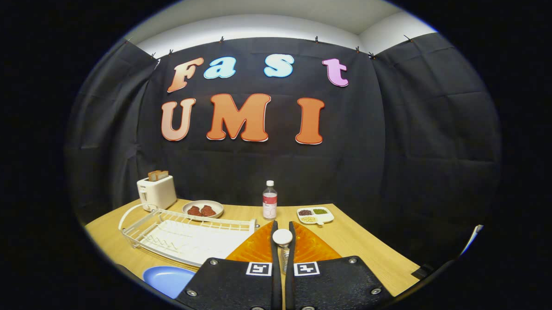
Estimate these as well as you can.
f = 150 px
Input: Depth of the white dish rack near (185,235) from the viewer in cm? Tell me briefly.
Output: 36.8 centimetres, roughly.
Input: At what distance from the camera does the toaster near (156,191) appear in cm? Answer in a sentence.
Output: The camera is 49.0 centimetres from the toaster near (156,191).
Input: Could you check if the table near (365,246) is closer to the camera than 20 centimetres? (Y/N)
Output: N
